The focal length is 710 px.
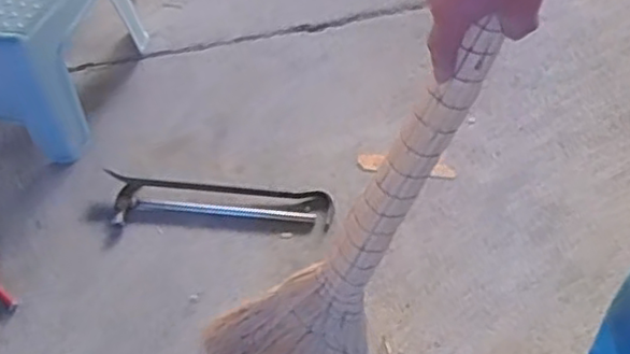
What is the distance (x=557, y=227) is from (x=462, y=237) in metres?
0.176

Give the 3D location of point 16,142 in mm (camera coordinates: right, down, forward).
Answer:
(-543, -63, 1313)

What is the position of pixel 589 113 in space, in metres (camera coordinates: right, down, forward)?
(0.560, -0.129, 1.423)

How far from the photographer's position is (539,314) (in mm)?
1206

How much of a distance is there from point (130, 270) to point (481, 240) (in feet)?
2.040

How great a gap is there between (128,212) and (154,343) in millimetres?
244

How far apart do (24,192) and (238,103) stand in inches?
16.85

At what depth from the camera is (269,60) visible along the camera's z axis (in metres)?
1.496

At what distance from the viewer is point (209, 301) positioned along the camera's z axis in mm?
1231

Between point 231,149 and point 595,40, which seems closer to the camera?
point 231,149

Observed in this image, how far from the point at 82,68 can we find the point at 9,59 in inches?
11.46

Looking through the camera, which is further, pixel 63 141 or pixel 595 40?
pixel 595 40

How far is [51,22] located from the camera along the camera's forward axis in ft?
3.804

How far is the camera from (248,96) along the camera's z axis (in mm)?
1441

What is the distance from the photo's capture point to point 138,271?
4.065 feet

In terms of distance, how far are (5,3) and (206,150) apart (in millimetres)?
425

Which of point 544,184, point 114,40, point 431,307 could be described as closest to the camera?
point 431,307

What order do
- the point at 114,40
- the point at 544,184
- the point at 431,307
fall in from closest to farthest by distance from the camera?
the point at 431,307
the point at 544,184
the point at 114,40

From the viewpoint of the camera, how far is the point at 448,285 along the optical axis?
1.240 meters

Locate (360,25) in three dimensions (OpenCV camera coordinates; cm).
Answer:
(10.0, -33.2, 153.9)

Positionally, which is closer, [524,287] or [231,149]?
[524,287]

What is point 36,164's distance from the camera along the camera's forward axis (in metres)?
1.328

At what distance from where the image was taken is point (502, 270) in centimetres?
125.5
